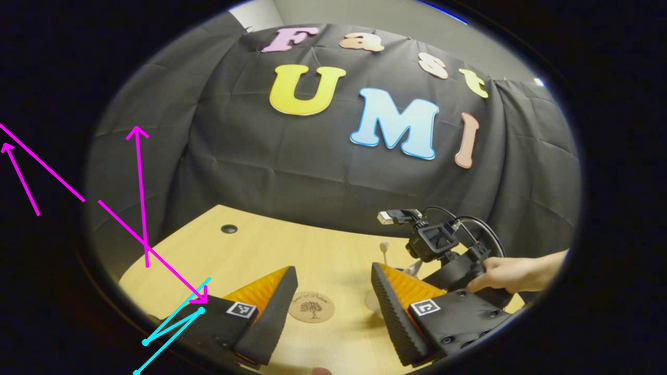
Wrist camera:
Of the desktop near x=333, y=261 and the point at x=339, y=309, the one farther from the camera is the desktop near x=333, y=261.
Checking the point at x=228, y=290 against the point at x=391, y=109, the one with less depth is the point at x=228, y=290.
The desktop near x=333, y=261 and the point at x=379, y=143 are 61.8 centimetres apart.
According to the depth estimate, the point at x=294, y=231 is 63.3 centimetres from the camera.
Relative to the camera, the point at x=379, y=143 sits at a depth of 74.9 centimetres.
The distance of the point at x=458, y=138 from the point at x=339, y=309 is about 104.3 centimetres.
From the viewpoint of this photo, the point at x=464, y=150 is 72.4 centimetres away.
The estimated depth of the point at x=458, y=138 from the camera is 70.9 centimetres.
